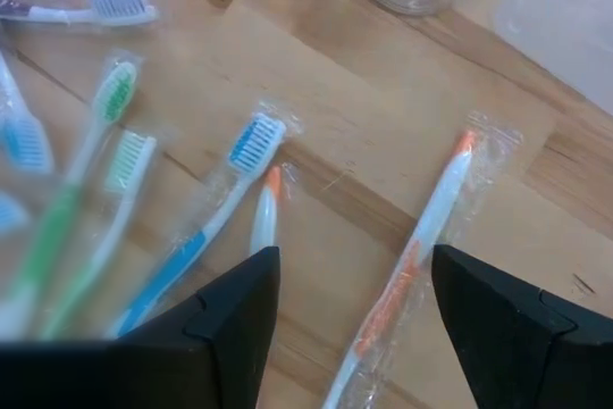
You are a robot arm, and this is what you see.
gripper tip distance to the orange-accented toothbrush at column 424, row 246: 7.8 cm
